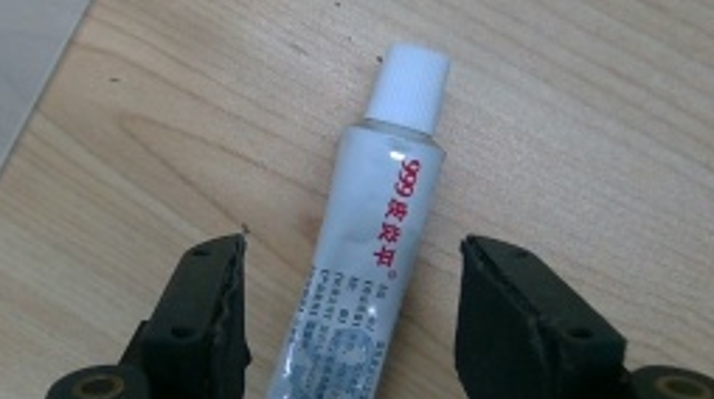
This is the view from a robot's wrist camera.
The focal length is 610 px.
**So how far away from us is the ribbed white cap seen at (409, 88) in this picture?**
Estimated at 12.2 cm.

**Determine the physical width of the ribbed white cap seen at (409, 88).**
Best guess: 1.4 cm.

